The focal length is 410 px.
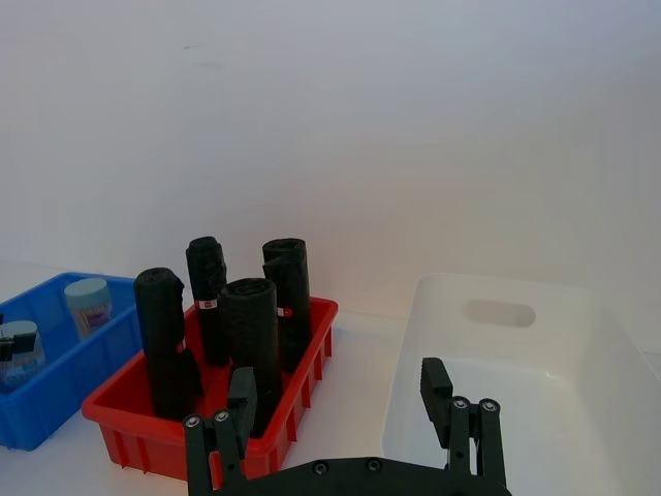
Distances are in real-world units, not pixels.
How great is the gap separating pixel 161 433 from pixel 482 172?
441 mm

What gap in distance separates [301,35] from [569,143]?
1.125 feet

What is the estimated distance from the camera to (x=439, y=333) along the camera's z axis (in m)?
0.503

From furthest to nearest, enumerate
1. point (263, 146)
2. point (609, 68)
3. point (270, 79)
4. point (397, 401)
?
point (263, 146)
point (270, 79)
point (609, 68)
point (397, 401)

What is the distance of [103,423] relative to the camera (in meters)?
0.337

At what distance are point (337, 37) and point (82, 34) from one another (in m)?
0.375

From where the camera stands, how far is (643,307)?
0.511 m

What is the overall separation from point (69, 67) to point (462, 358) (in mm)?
691

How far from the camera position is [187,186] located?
0.625 m

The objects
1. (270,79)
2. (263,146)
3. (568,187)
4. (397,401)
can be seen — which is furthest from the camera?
(263,146)

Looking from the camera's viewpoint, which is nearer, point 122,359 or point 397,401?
point 397,401

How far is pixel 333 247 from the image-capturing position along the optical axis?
1.964 feet

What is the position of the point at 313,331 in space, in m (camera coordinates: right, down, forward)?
(-0.019, 0.103, 0.508)

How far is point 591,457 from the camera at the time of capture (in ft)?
1.206

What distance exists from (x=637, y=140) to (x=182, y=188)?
23.51 inches

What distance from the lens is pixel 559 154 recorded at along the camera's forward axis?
0.470m

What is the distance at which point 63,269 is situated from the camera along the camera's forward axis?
0.766 m

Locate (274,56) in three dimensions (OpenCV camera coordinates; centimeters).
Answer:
(-6.9, -24.5, 51.5)

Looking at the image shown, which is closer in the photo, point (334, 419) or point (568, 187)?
point (334, 419)

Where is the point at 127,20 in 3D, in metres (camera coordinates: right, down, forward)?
(-0.274, -0.311, 0.549)

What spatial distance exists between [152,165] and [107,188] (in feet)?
0.339

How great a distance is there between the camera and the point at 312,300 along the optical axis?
1.721ft
